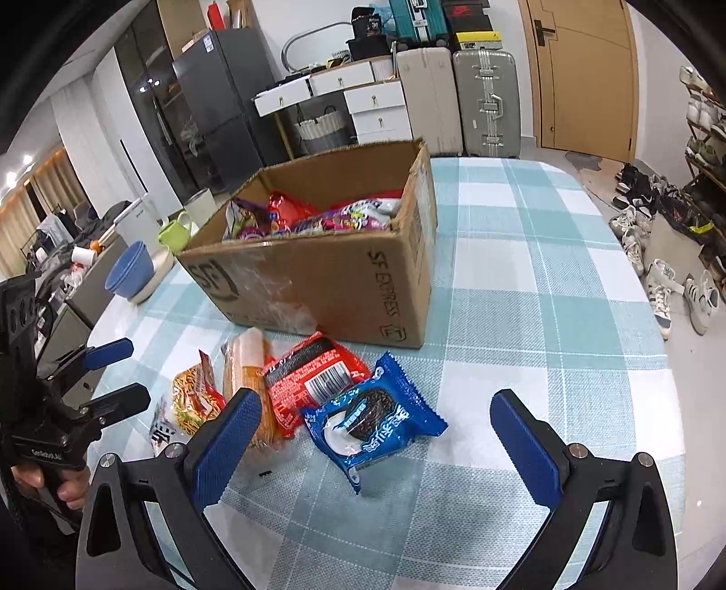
(1) What's the camera's distance to pixel [215, 156]?
(1) 22 cm
(2) 218 cm
(3) 101 cm
(4) 47 cm
Solution: 2
(2) What's the camera's distance to pixel [287, 334]?
(1) 27 cm
(2) 241 cm
(3) 56 cm
(4) 117 cm
Solution: 1
(3) What's the camera's distance to pixel [519, 192]?
(1) 53 cm
(2) 37 cm
Solution: 2
